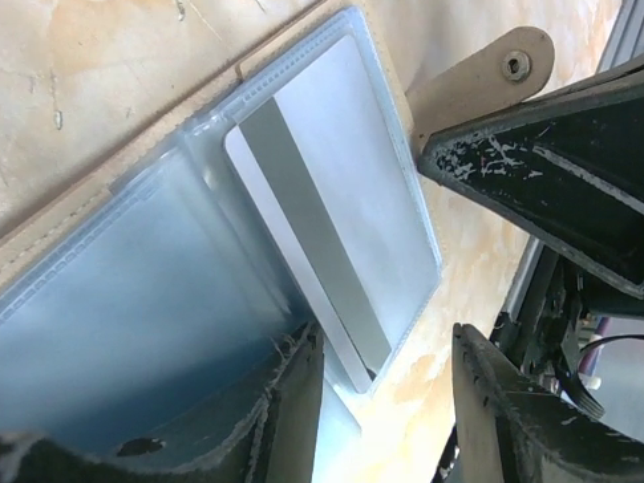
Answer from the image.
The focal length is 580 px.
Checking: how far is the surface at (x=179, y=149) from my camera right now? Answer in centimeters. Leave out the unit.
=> 12.4
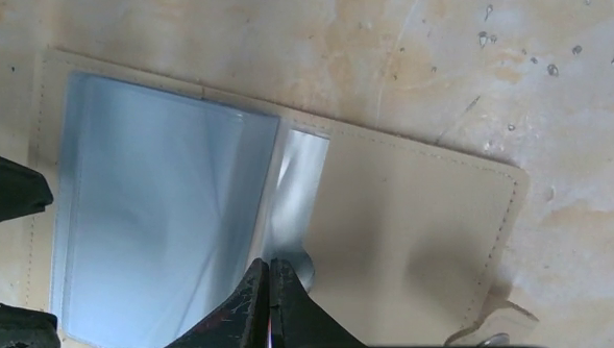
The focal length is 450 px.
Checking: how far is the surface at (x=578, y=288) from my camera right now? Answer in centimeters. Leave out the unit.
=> 13.9
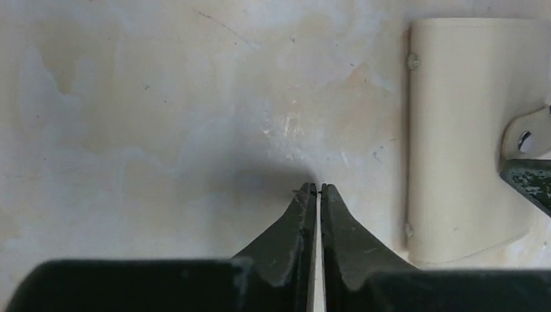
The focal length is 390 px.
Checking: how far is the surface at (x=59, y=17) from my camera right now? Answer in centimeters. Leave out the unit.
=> 11.4
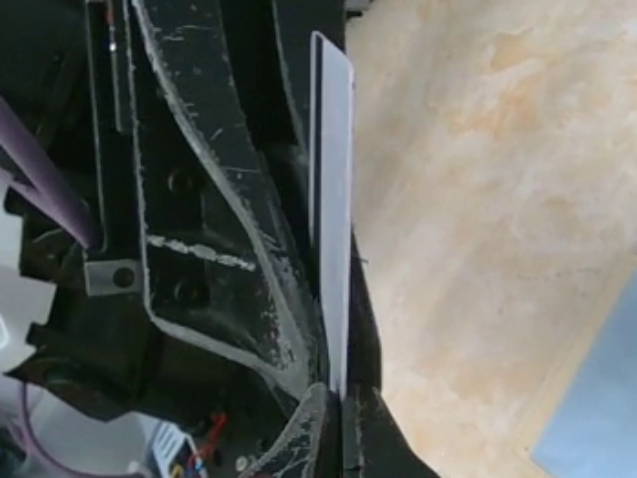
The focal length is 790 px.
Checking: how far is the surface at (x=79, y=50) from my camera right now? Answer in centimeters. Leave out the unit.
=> 27.7
